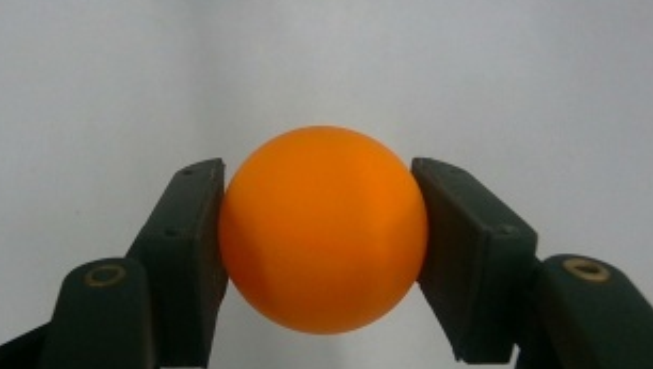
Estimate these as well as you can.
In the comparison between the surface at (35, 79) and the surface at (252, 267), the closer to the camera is the surface at (252, 267).
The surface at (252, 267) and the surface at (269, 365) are 0.12 m apart.
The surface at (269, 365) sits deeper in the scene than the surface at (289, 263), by 0.10 m.
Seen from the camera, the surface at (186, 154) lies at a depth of 0.20 m.
